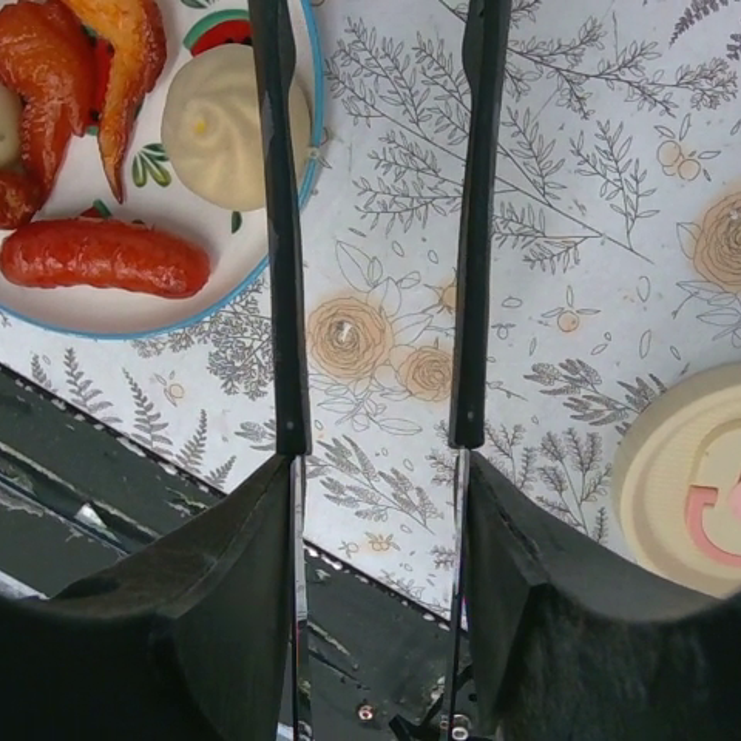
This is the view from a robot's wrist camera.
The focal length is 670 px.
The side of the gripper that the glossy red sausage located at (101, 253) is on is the left.
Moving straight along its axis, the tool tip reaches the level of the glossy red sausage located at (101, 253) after 12.8 cm.
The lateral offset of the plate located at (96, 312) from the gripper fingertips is 12.7 cm to the left.
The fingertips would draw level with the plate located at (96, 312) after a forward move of 13.0 cm.
